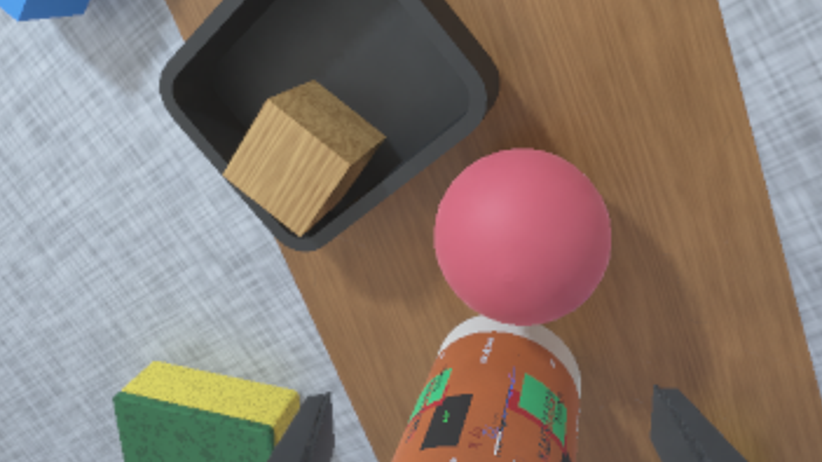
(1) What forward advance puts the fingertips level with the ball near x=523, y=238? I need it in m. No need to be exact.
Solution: 0.06 meters
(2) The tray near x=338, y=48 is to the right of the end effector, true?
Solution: No
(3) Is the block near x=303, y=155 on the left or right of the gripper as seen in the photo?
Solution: Left
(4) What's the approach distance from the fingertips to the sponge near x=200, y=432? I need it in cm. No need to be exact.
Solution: 15 centimeters
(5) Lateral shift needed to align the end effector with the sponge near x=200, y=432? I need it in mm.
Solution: 136 millimeters to the left
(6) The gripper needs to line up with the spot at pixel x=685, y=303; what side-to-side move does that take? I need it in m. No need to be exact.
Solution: 0.09 meters to the right
